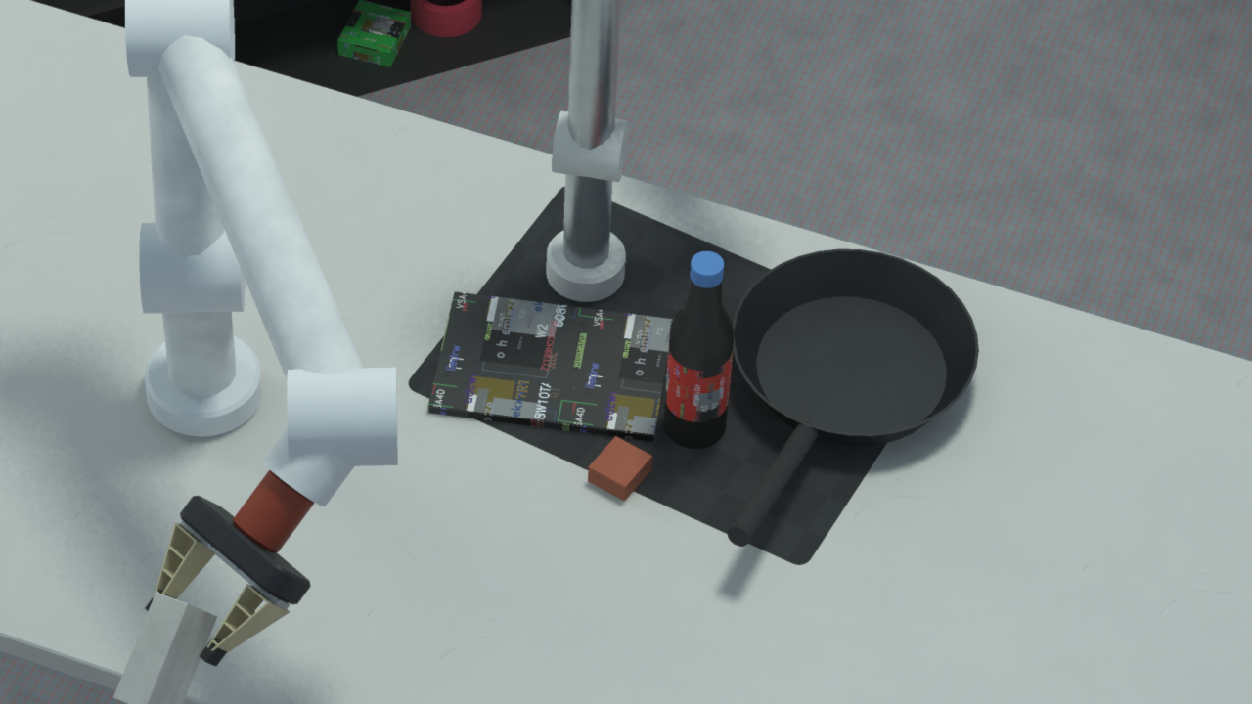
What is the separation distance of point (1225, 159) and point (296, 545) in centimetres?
196.4

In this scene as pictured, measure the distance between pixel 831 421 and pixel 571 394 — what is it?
0.827ft

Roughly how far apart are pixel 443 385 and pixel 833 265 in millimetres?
410

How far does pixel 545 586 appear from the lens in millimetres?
3132

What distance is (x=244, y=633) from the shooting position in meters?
2.846

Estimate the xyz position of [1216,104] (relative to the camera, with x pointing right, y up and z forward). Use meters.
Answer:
(0.829, 0.348, 4.764)

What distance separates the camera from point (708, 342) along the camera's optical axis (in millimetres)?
3135

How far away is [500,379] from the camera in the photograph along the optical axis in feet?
10.761

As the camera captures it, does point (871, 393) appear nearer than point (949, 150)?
Yes

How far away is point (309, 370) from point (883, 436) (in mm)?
628

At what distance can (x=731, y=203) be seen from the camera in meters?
4.606

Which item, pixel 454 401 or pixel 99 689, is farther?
pixel 99 689

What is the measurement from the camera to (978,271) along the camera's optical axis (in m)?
4.541

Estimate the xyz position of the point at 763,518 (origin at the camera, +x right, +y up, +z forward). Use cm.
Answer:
(12.6, -15.3, 311.7)

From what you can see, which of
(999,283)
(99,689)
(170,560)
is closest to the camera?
(170,560)

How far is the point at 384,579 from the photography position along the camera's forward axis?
3.131m

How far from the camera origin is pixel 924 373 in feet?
10.866
